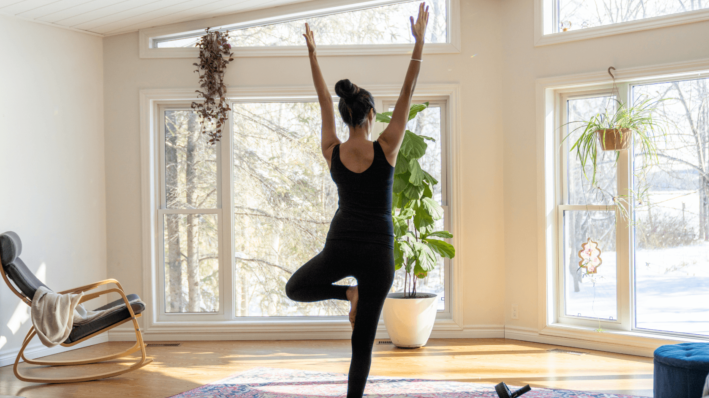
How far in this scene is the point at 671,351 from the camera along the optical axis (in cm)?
294

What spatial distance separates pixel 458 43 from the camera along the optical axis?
5.18m

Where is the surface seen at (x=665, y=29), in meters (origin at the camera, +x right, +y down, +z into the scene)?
(2.14, -1.17, 4.39)

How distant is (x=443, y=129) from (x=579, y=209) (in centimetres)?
127

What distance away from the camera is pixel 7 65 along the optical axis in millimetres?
4604

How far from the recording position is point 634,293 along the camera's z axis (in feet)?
15.1

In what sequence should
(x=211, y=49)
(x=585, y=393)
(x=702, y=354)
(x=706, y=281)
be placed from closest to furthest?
(x=702, y=354) < (x=585, y=393) < (x=706, y=281) < (x=211, y=49)

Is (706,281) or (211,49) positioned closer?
(706,281)

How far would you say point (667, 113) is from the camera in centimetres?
451

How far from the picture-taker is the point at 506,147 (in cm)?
515

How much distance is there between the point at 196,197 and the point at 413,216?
73.0 inches

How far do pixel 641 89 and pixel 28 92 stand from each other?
448 cm

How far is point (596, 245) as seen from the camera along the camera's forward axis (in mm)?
4769

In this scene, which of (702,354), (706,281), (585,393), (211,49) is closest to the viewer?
(702,354)

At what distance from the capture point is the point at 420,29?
2.55m

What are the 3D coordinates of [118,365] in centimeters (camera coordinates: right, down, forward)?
(-161, 114, 436)

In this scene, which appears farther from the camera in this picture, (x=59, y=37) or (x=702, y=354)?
(x=59, y=37)

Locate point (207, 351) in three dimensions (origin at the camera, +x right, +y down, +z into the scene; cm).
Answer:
(-110, 114, 477)

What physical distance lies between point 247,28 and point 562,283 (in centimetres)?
331

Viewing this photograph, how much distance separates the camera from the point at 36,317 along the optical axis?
151 inches

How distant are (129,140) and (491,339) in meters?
3.38

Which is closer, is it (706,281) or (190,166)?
(706,281)

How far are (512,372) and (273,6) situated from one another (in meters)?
3.40
